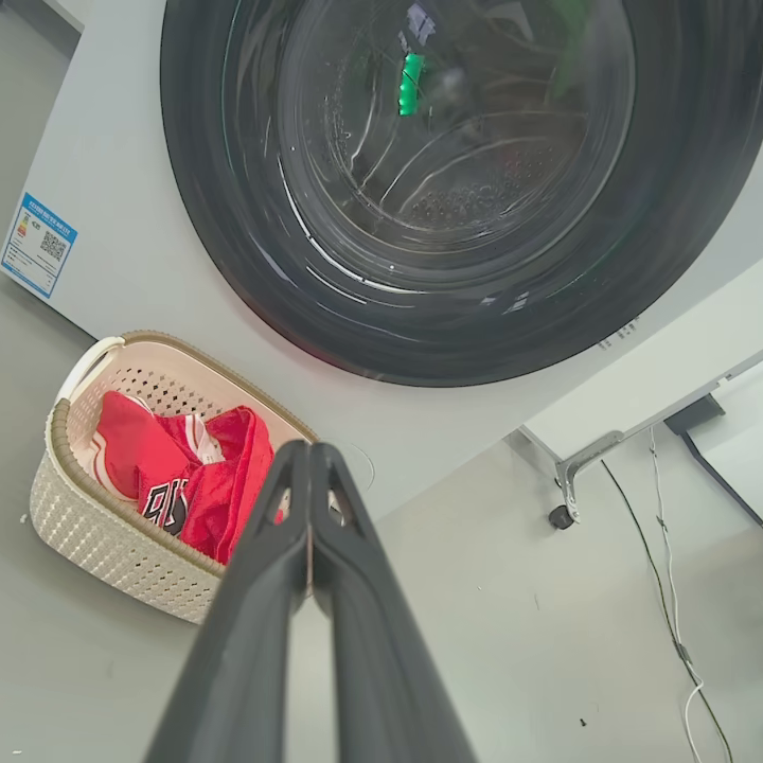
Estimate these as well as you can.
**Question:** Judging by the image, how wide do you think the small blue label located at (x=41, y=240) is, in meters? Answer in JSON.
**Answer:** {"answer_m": 0.071}

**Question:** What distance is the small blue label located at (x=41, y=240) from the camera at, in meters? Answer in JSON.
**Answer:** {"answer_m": 0.582}

